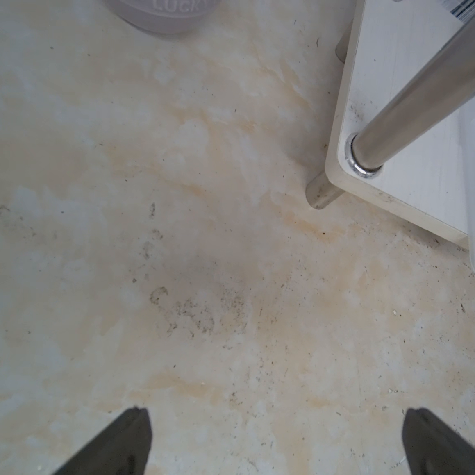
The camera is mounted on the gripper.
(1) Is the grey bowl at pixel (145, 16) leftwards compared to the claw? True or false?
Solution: True.
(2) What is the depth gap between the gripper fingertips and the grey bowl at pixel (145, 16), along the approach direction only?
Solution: Roughly 0.165 m.
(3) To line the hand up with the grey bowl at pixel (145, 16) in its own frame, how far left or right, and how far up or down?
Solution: Left: 0.080 m, then up: 0.140 m.
